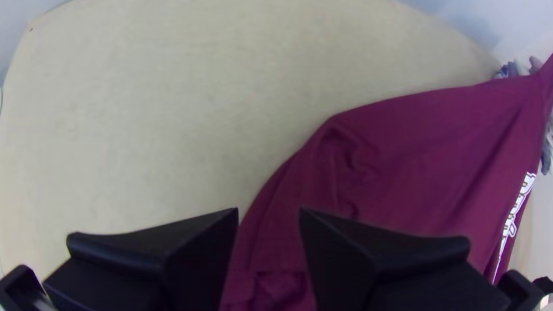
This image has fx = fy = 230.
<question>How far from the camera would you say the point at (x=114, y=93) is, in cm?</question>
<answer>Its depth is about 15.9 cm.</answer>
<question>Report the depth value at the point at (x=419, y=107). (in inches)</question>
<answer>Roughly 8.3 in.</answer>
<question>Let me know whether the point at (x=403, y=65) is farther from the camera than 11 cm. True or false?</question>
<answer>True.</answer>
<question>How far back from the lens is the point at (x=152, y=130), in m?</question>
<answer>About 0.161 m.</answer>
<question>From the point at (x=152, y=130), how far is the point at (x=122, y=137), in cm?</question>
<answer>Estimated: 2.8 cm.</answer>
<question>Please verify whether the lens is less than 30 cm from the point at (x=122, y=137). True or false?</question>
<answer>True.</answer>
